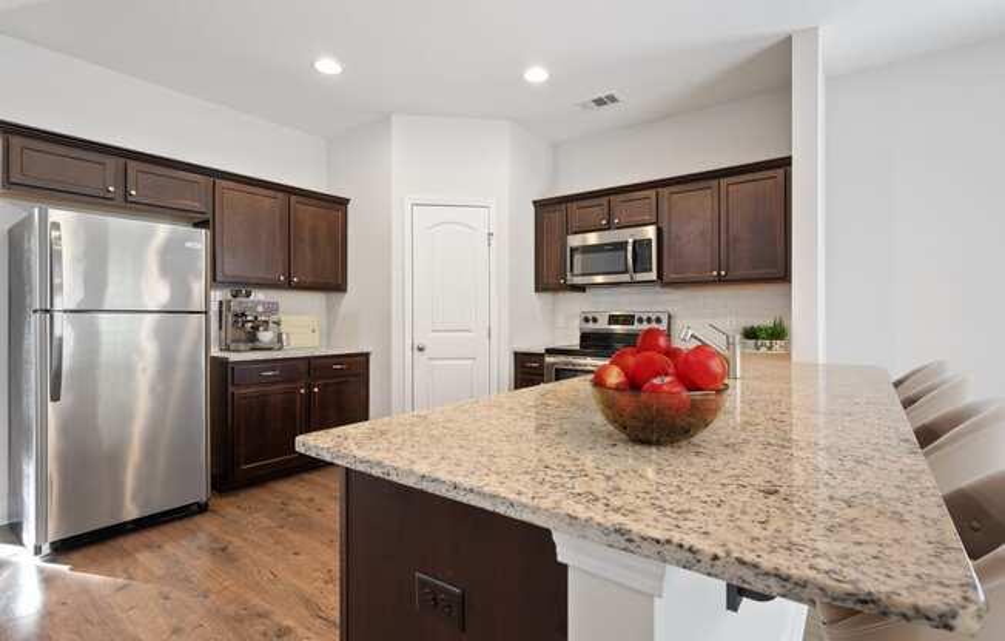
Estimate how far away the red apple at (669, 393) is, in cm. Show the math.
Opposite edges: (644, 395), (689, 395)
Physical span ≈ 6.6 cm
Apparent span = 689 - 644 = 45 px
Focal length ≈ 510 px
Depth = focal length * physical span / apparent span = 510 * 6.6 / 45 = 74.8 cm
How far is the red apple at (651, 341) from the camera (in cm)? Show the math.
Opposite edges: (636, 342), (671, 342)
Physical span ≈ 7.4 cm
Apparent span = 671 - 636 = 35 px
Depth = focal length * physical span / apparent span = 510 * 7.4 / 35 = 107.8 cm
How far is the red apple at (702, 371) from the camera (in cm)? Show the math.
Opposite edges: (676, 367), (728, 367)
Physical span ≈ 9.0 cm
Apparent span = 728 - 676 = 52 px
Depth = focal length * physical span / apparent span = 510 * 9.0 / 52 = 88.3 cm
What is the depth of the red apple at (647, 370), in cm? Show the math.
Opposite edges: (626, 369), (674, 369)
Physical span ≈ 7.8 cm
Apparent span = 674 - 626 = 48 px
Depth = focal length * physical span / apparent span = 510 * 7.8 / 48 = 82.9 cm
